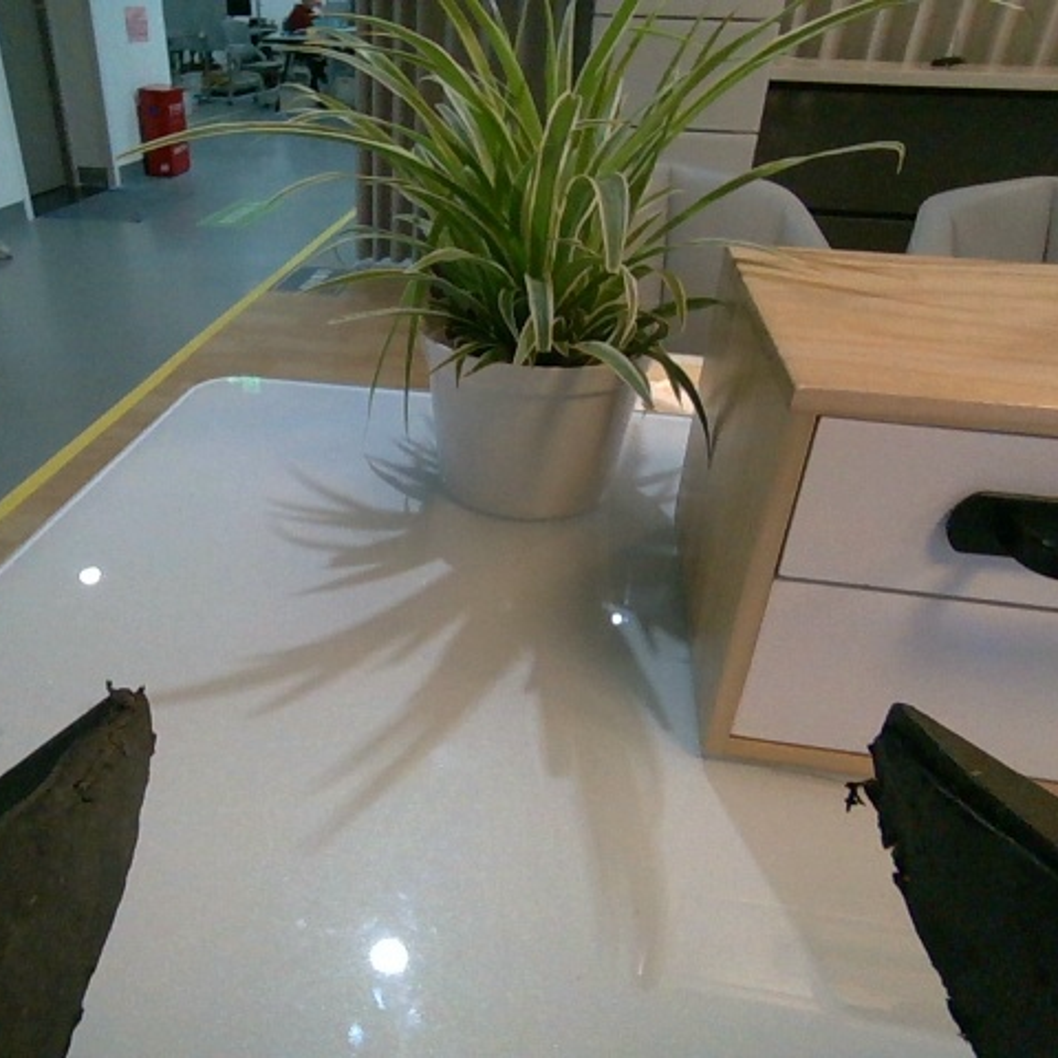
How far into the scene is the white pot near (525, 430), counting from the camera (mm)? about 630 mm
Quick one: is the white pot near (525, 430) under 220 mm wide? Return a boolean. true
How far away does the striped-leaf plant near (549, 177) sit from the point where this was shot (mm)? about 540 mm
I'm wondering how far the striped-leaf plant near (549, 177) is from the white pot near (525, 430). Give it in mm. about 171 mm
